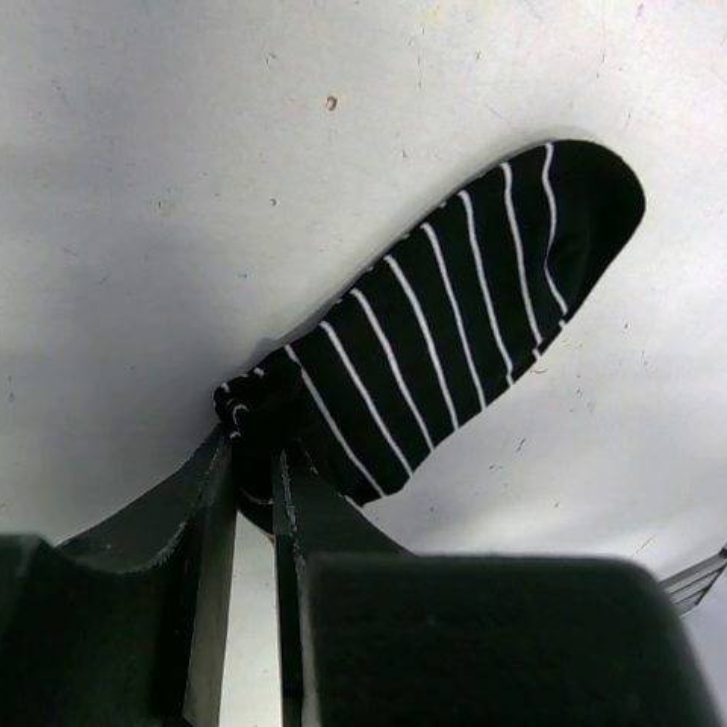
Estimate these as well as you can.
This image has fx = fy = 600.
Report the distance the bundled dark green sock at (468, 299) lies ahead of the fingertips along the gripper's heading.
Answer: Estimated 4.0cm.
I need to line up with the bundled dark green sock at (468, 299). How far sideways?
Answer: For the bundled dark green sock at (468, 299): 5.9cm to the right.
